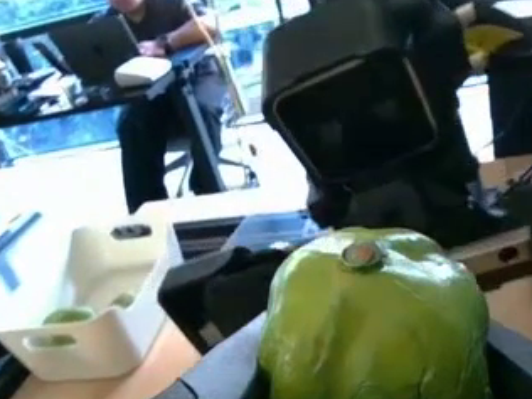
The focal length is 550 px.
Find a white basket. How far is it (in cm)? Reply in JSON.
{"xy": [117, 263], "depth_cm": 68.7}
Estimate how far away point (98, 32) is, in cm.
208.6
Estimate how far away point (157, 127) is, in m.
2.287
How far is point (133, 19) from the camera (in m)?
2.245
